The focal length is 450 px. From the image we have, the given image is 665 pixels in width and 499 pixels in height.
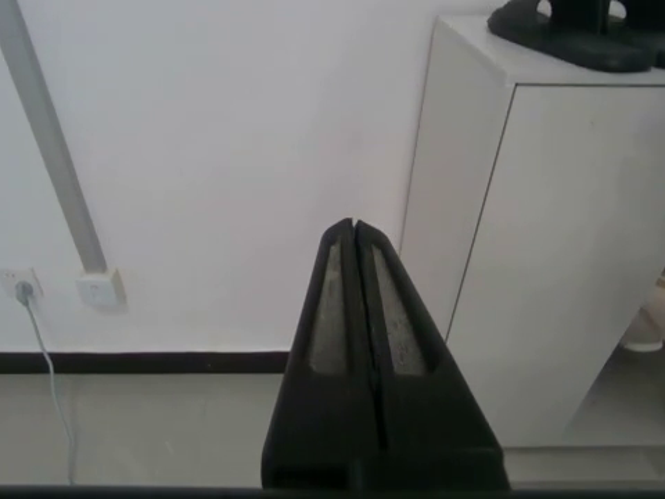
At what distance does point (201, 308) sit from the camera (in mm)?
741

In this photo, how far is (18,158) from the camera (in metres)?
0.569

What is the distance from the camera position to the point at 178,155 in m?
0.589

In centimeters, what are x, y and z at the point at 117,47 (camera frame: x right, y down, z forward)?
(-25.1, -23.4, 51.0)

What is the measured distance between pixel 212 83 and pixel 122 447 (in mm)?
597

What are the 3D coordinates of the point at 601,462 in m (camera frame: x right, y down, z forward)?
(0.470, 0.372, 0.787)

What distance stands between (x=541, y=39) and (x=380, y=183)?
0.288 m

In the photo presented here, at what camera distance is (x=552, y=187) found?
39.4cm

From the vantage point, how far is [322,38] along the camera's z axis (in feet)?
1.732

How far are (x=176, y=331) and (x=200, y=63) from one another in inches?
17.78

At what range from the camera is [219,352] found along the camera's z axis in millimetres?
795

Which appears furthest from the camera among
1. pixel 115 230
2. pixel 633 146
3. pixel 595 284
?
pixel 115 230

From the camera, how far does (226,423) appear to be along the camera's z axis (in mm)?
762

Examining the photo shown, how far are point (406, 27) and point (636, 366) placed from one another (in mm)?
672

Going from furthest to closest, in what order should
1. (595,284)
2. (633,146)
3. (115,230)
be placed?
(115,230) > (595,284) > (633,146)

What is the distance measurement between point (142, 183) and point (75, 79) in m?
0.147

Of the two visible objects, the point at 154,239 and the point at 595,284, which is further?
the point at 154,239

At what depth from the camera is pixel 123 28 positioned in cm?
50.0

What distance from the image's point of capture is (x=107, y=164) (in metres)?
0.586

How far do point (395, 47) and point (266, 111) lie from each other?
0.175m

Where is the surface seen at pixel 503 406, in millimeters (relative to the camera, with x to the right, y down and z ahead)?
(232, 216, 616)

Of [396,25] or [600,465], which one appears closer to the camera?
[396,25]

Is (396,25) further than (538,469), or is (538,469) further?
(538,469)
